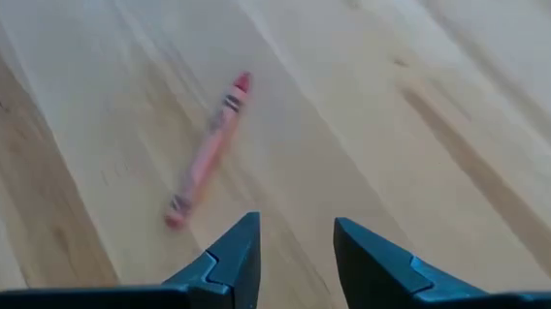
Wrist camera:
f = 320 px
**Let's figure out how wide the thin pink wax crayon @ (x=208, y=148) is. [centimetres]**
1.4 centimetres or so.

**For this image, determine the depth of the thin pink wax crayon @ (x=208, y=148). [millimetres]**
About 172 millimetres from the camera.

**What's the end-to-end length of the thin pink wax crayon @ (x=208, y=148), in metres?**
Estimated 0.096 metres.

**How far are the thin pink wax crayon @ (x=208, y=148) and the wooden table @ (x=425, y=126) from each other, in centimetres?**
I'd say 11.7 centimetres.

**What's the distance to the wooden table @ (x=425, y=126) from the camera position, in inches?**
That's 6.5 inches.

